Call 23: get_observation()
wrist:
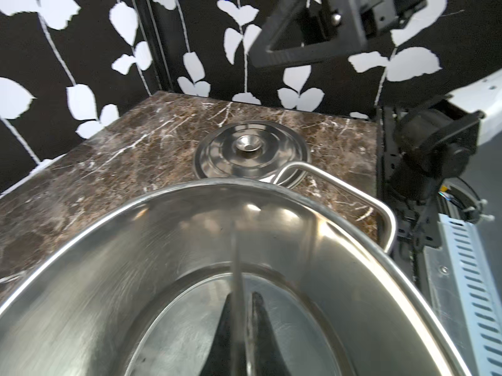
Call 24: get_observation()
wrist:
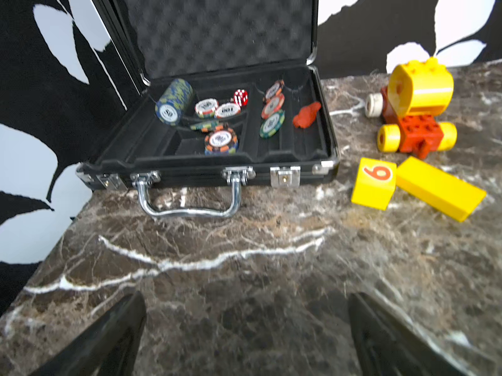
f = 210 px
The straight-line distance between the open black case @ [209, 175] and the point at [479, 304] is 22 centimeters.
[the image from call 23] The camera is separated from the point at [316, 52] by 15 centimeters.
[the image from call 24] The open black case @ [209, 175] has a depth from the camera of 21 centimeters.
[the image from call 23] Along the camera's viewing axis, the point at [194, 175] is 44 centimeters out.
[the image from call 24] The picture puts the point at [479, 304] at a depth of 14 centimeters.
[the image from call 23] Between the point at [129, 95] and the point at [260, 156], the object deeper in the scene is the point at [129, 95].
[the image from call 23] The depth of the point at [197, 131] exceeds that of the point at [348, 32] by 42 centimeters.
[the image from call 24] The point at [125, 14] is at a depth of 31 centimeters.
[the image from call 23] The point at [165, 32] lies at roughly 68 centimeters from the camera.
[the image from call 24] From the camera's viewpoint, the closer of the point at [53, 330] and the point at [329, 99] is the point at [53, 330].
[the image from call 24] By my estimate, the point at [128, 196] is 25 centimeters from the camera.
